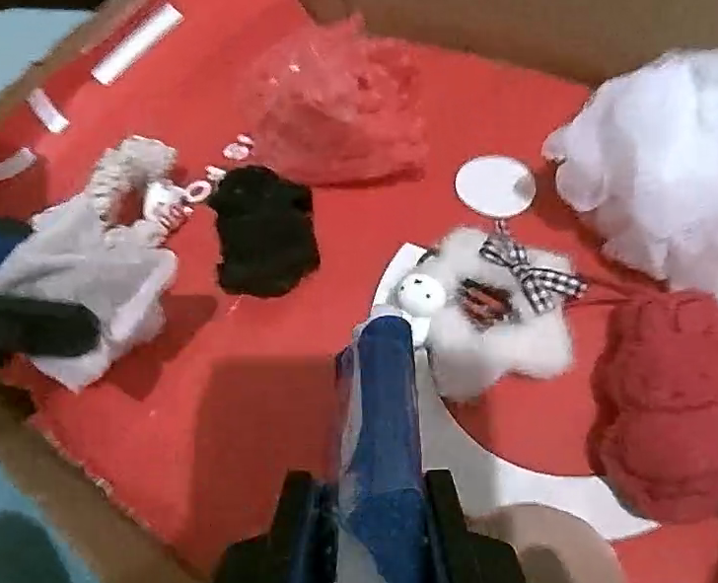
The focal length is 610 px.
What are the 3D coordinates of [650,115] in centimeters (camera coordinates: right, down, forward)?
(8.6, -5.3, 16.1)

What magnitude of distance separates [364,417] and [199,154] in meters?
0.199

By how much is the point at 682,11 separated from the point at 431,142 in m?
0.120

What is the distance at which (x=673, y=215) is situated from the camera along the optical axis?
0.163 meters

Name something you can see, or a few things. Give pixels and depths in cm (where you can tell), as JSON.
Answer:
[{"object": "white plush toy", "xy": [487, 308], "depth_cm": 18.6}, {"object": "red net pouch", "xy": [338, 110]}, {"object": "blue-and-white cloth", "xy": [384, 417], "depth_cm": 11.7}, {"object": "white mesh puff", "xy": [693, 169]}]

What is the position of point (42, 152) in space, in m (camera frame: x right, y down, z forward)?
(-0.154, -0.070, 0.264)

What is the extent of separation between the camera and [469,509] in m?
0.164

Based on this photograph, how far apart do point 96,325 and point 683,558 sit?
17.2cm

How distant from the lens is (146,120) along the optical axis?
0.276 m

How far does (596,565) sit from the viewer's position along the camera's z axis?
140 millimetres

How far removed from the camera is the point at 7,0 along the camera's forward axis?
1.062m

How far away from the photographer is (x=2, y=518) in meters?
0.193

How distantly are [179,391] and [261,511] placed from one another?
0.178ft

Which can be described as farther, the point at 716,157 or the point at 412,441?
the point at 716,157

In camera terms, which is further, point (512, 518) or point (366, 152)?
point (366, 152)

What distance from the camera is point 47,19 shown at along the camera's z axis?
46.4 cm

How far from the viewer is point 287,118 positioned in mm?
218
